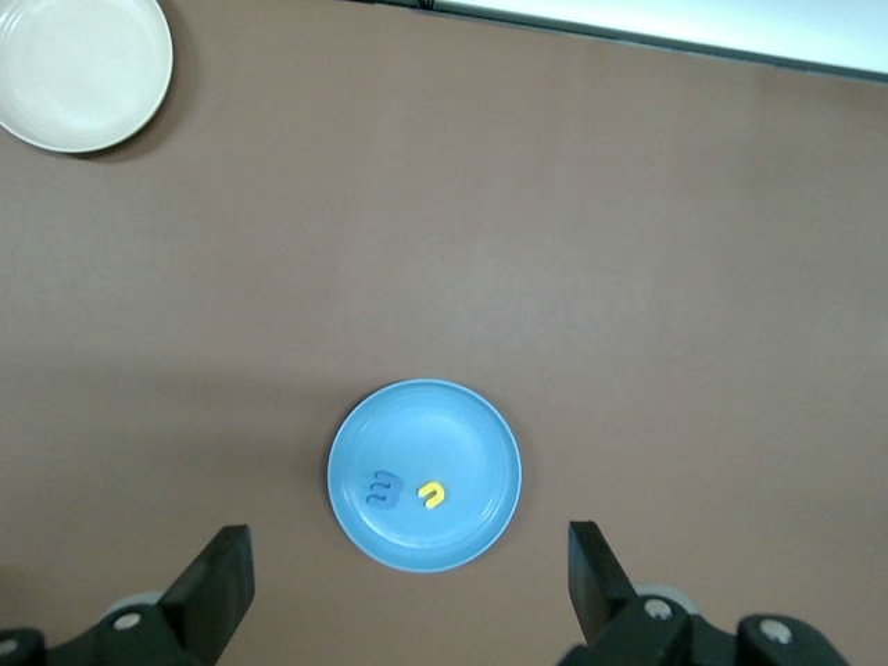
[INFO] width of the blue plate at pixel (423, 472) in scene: 19.7 cm
